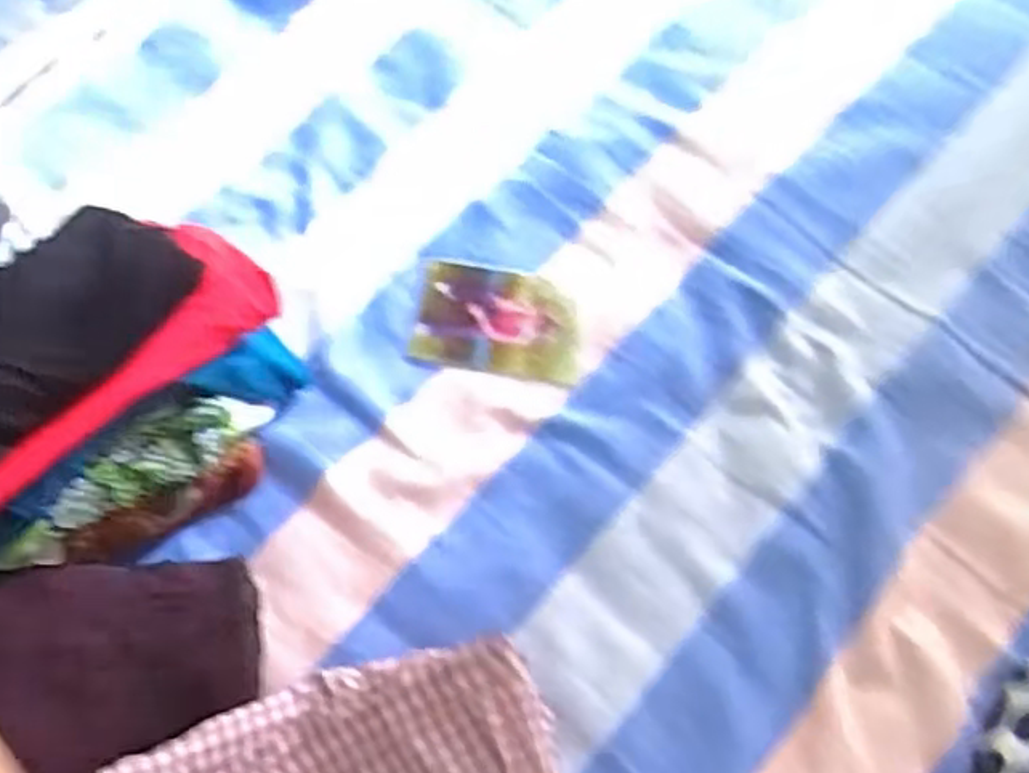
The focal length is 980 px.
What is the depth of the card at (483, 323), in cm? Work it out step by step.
Endpoints: (415, 308), (579, 337)
True size ≈ 12.3 cm
Size in pixels = √((579 - 415)² + (337 - 308)²) = 167 px
Depth = focal length × true size / size in pixels = 980 × 12.3 / 167 = 72.2 cm
